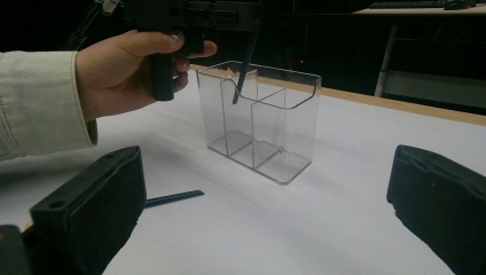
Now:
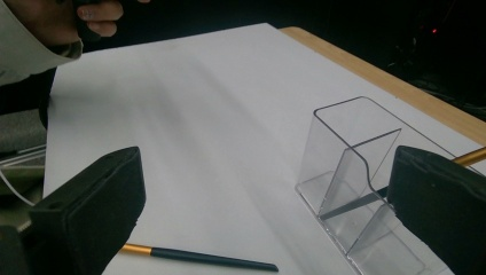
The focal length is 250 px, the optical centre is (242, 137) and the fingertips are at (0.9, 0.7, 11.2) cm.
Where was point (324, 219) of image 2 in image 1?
[232, 154]
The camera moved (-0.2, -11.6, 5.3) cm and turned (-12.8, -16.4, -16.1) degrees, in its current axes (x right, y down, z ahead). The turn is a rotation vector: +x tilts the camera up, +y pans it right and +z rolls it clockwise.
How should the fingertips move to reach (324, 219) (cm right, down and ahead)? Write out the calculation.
Same point in image 1: (232, 154)
Lens distortion: small
Corrected for the turn = (232, 154) rotated by (12.8, 16.4, 16.1) degrees = (308, 105)
Disparity in y = 105 - 219 = -114 px
Pixels from centre = 105 - 137 = -32 px
Depth = (focal length · move down - pixels from centre · move ahead) / disparity = (250 · (-11.6) - (-32) · 5.3) / (-114) = (-2900 - (-169.6)) / (-114) = -2730.4 / (-114) = 24.0 cm
Right of the camera = (x - centre x) · depth / focal length = (324 - 242) · 24.0 / 250 = 7.9 cm
Down from the camera = (y - centre y) · depth / focal length = (219 - 137) · 24.0 / 250 = 7.9 cm
From the fingertips = (right, down, depth) - fingertips = (7.9, 7.9, 24.0) - (0.9, 0.7, 11.2) = (7.0, 7.2, 12.8) cm
Between the fingers? no
